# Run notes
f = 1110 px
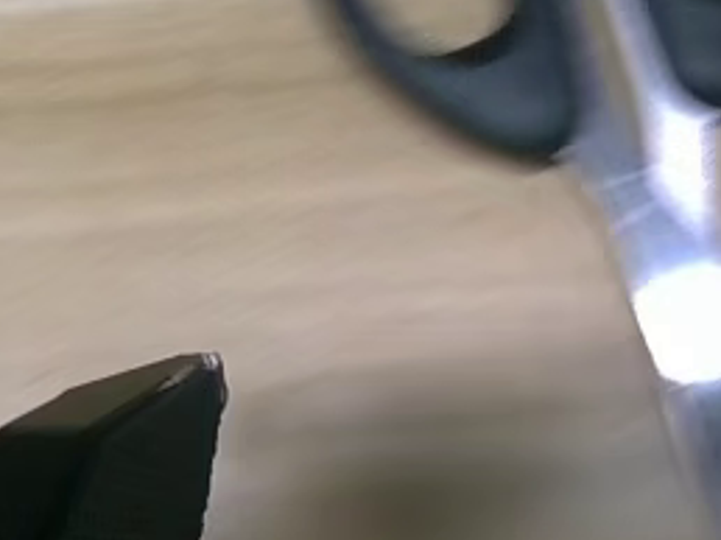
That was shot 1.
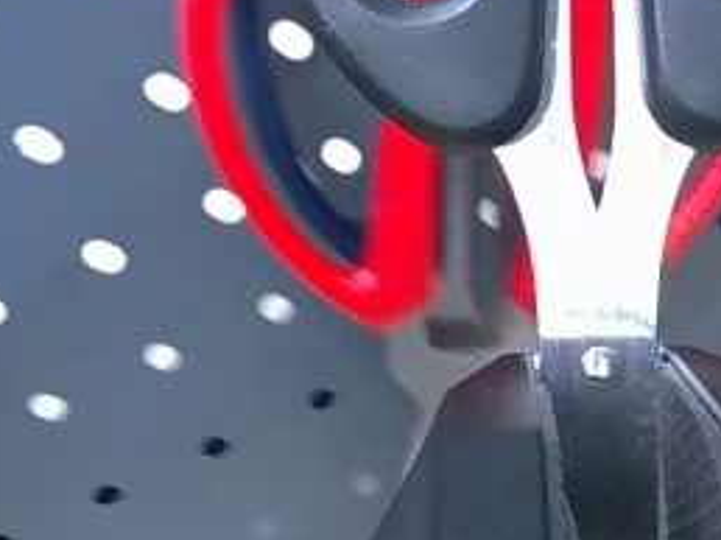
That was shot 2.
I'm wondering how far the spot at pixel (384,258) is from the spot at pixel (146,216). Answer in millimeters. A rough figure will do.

51 mm

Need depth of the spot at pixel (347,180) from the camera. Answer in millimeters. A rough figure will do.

204 mm

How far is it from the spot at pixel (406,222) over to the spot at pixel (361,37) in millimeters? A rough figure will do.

78 mm

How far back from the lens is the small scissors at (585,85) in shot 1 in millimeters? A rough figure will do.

141 mm

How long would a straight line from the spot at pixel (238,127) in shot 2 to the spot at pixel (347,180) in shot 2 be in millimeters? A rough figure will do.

37 mm

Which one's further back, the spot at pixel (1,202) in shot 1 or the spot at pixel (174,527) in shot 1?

the spot at pixel (1,202) in shot 1

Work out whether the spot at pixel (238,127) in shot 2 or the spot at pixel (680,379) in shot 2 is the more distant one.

the spot at pixel (238,127) in shot 2

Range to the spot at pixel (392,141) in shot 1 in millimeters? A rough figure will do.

142 mm

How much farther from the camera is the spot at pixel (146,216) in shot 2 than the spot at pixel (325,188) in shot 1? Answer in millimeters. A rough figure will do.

66 mm

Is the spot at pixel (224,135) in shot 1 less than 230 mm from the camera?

yes

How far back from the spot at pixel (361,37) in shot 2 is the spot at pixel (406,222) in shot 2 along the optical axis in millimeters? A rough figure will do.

77 mm

